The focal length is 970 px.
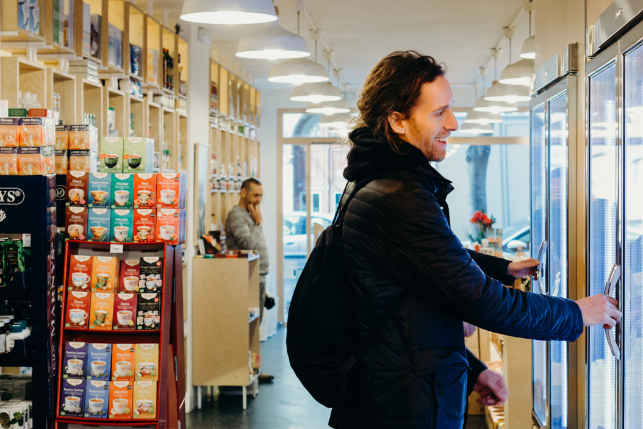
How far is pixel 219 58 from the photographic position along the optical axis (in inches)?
443

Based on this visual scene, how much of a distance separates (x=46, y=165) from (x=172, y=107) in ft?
15.6

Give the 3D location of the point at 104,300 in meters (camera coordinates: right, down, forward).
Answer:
(-0.85, 0.34, 3.92)

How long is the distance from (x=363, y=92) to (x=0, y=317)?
198 centimetres

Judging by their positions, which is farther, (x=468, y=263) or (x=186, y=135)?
(x=186, y=135)

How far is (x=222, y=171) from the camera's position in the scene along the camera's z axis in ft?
36.7

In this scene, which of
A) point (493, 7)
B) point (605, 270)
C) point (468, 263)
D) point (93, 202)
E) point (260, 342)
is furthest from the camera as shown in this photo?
point (260, 342)

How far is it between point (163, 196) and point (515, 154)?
1316 cm

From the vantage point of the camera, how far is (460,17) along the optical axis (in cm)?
921

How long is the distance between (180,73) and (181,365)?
5347 mm

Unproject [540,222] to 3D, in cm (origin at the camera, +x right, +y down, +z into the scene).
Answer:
(121, 4, 530)

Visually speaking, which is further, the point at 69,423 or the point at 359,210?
the point at 69,423

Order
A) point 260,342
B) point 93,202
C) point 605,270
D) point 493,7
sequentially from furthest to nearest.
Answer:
point 260,342
point 493,7
point 93,202
point 605,270

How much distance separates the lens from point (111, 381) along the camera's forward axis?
3884 millimetres

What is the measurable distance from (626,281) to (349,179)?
94cm

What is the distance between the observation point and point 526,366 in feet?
17.1

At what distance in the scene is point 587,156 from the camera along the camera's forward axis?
370cm

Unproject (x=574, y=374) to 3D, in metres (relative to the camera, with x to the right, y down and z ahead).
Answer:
(1.05, 0.66, 3.92)

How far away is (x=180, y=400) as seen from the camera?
4.34 m

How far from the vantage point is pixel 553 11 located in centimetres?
486

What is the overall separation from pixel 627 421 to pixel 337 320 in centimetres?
102

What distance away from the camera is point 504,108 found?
38.4 feet

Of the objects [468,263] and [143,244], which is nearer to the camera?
[468,263]
